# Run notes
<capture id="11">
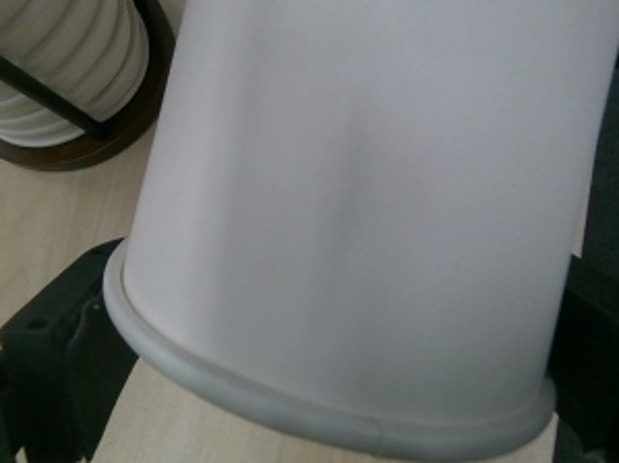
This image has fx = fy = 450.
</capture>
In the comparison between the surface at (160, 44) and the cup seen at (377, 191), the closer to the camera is the cup seen at (377, 191).
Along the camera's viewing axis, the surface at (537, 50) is 5.8 cm out.
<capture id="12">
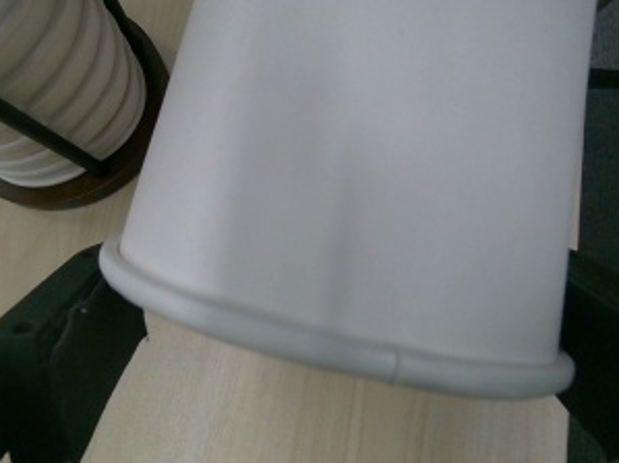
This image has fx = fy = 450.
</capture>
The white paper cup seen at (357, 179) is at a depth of 6.0 cm.
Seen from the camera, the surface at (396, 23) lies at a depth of 6.2 cm.
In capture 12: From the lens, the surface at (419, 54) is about 6.2 cm away.
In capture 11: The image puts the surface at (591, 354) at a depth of 6.9 cm.
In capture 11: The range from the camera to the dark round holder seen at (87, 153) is 19.2 cm.
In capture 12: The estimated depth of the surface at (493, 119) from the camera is 6.2 cm.
